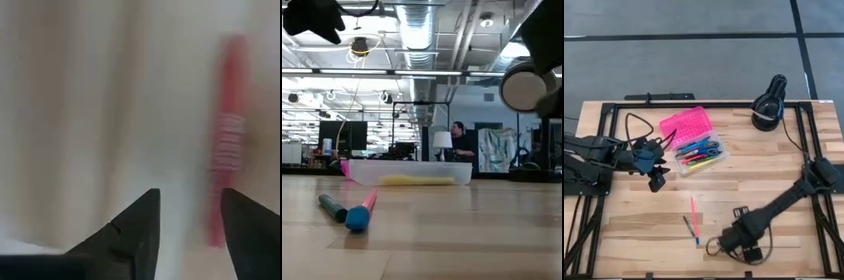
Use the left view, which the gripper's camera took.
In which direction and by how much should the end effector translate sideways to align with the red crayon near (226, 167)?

1.6 cm right

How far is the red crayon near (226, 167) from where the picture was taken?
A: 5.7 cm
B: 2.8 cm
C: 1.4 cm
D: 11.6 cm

D

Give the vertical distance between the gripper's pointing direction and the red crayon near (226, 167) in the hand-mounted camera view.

0.9 cm up

